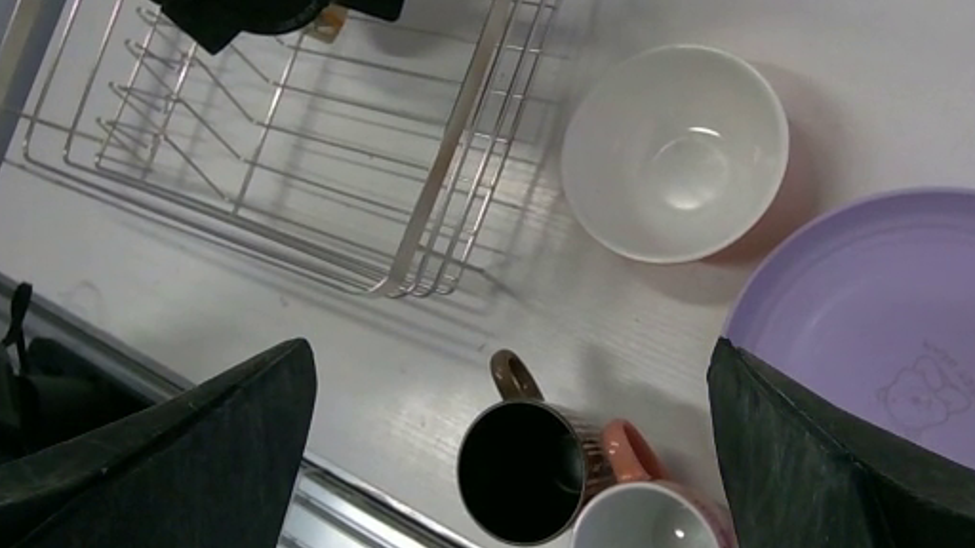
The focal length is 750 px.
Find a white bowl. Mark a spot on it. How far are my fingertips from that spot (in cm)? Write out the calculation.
Where the fingertips would meet: at (508, 359), depth ≈ 14.9 cm
White bowl: at (678, 141), depth ≈ 43.3 cm
Forward = object depth − fingertip depth = 43.3 − 14.9 = 28.4 cm
Right of the fingertips ≈ 8.8 cm
Down from the fingertips ≈ -9.0 cm
Straight-line distance = √(forward² + right² + down²) = √(28.4² + 8.8² + (-9.0)²) = 31.1 cm
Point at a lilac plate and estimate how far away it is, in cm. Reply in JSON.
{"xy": [958, 318], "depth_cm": 36.2}
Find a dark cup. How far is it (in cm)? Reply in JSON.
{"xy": [530, 465], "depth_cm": 40.1}
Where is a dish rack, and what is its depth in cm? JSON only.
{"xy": [353, 160], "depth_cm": 53.9}
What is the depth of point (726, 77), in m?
0.392
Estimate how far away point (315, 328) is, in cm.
52.6
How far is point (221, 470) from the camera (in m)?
0.107
